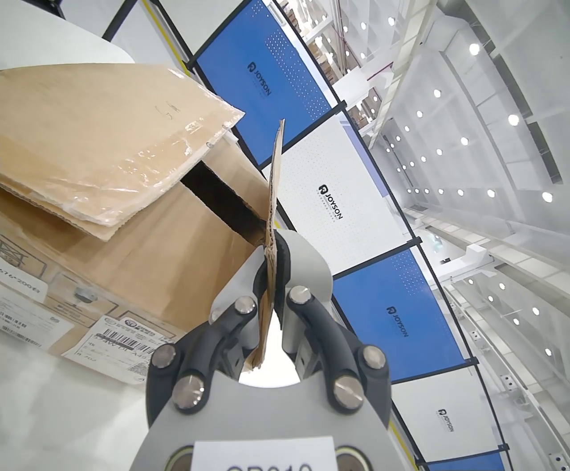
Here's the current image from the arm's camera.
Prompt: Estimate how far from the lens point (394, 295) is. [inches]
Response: 87.7 inches

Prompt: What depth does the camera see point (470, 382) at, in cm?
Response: 209.1 centimeters

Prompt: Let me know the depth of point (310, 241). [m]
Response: 2.462 meters

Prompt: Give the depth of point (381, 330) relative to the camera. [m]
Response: 2.352 meters

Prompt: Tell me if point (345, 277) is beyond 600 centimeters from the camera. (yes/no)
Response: No

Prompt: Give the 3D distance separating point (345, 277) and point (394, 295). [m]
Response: 0.522 meters

